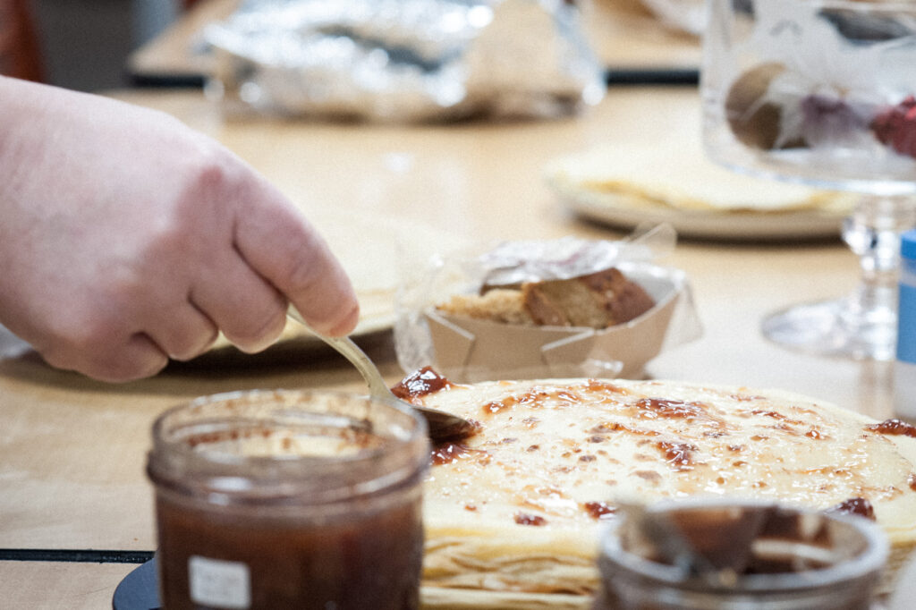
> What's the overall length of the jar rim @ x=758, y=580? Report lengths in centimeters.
9.8 centimetres
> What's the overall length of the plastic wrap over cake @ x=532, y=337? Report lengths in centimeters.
16.9 centimetres
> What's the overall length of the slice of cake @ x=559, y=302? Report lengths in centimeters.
12.2 centimetres
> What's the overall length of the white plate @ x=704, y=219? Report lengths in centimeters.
21.0 centimetres
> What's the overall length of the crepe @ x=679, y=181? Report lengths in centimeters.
24.0 centimetres
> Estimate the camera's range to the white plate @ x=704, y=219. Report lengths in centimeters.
132.9 centimetres
